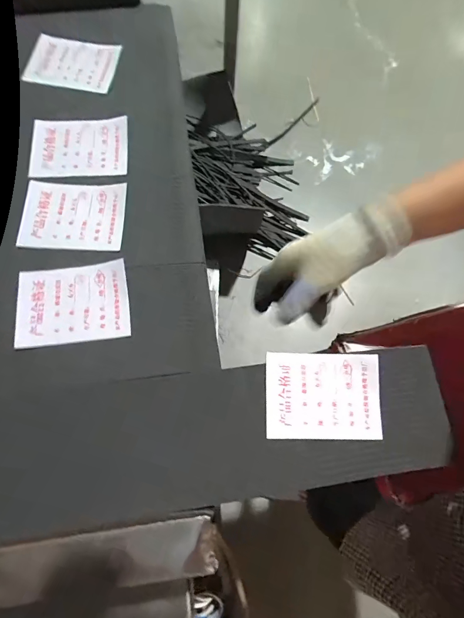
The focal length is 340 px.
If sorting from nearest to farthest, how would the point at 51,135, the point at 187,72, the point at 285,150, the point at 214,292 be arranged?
the point at 51,135 → the point at 214,292 → the point at 285,150 → the point at 187,72

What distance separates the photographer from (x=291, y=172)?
4.980ft

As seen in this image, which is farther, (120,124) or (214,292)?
(214,292)

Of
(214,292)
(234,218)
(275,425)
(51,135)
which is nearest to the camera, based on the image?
(275,425)

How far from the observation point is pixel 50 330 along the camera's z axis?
1.036ft

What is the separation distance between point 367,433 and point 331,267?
0.501 feet

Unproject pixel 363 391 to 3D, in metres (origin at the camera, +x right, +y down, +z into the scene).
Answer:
(0.122, 0.077, 0.312)

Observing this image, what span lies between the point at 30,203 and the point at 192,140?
1164 mm

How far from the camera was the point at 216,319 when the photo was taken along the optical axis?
122.9 cm

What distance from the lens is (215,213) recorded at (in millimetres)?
1314

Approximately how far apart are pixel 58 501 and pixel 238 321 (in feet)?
3.369

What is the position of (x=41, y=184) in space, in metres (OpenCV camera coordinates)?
(-0.205, -0.135, 0.363)

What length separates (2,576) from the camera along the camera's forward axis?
237 millimetres

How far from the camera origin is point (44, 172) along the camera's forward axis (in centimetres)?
36.9

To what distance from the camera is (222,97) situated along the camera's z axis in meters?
1.399

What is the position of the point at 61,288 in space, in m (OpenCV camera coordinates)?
(-0.166, -0.020, 0.329)

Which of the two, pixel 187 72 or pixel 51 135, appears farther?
pixel 187 72

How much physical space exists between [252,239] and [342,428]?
1140mm

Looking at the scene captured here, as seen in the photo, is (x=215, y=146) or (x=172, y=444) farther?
(x=215, y=146)

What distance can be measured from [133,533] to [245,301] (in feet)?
3.645

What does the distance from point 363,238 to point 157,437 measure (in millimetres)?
306

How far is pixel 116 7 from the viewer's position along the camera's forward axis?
17.13 inches

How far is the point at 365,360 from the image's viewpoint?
31.6cm
